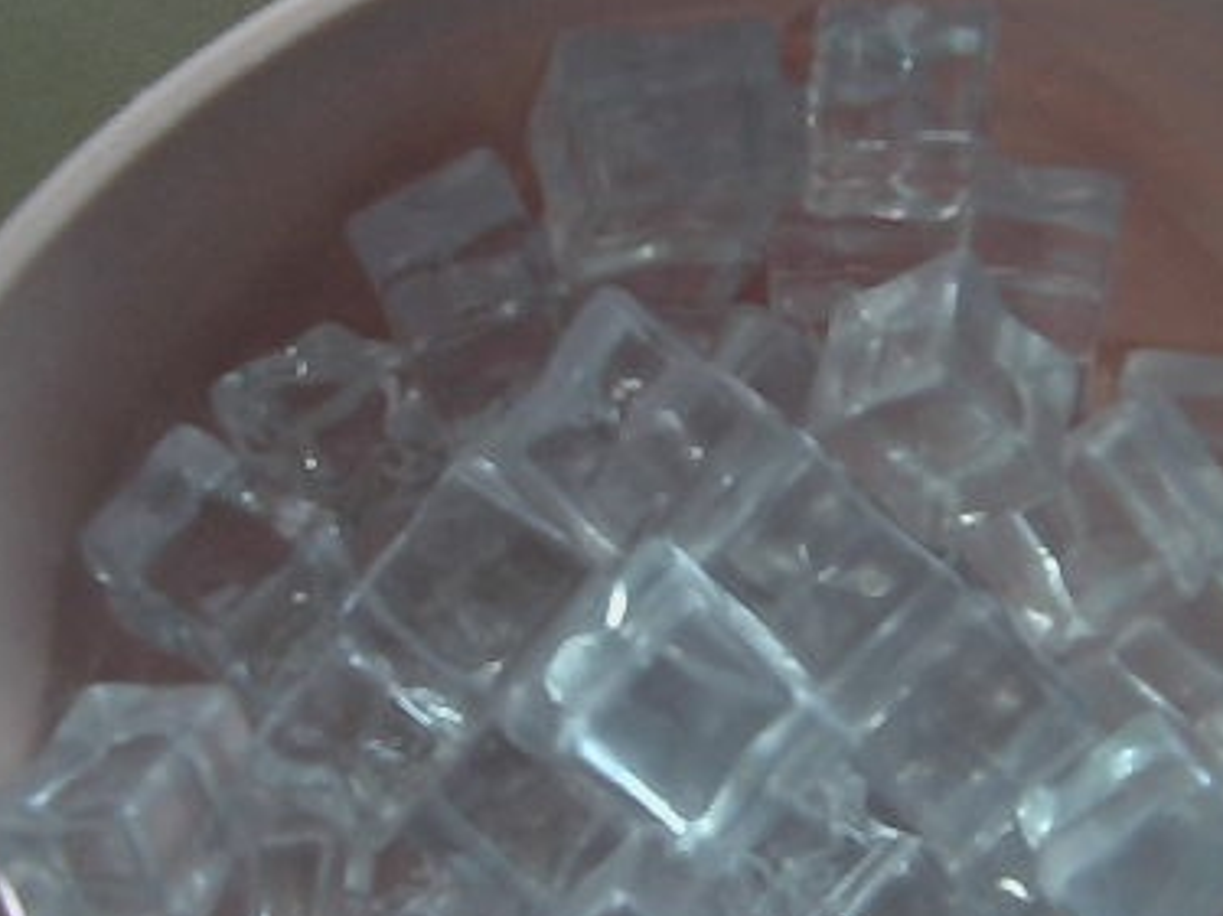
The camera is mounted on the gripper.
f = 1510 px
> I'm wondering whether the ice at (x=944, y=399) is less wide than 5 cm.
Yes
